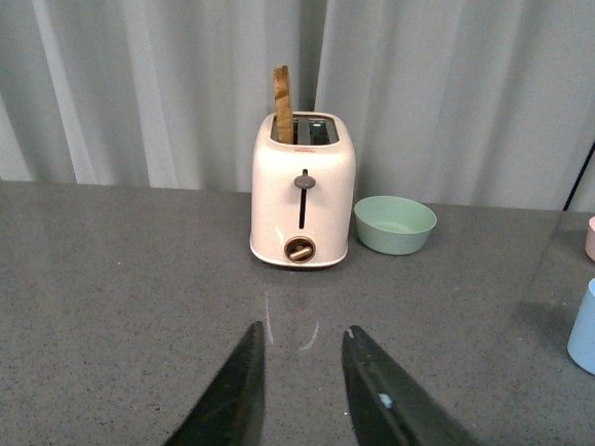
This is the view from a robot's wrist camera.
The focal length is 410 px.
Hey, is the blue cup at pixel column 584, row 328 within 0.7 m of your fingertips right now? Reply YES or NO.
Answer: YES
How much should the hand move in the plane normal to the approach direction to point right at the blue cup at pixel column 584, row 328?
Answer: 0.310 m right, 0.200 m down
